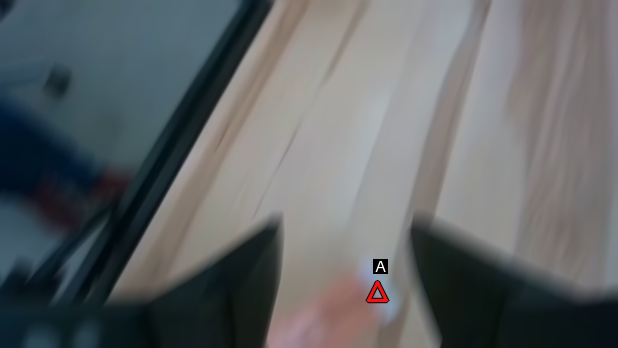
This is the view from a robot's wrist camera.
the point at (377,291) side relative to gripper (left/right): right
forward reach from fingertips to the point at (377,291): 1.2 in
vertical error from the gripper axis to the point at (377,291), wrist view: down 2.1 in
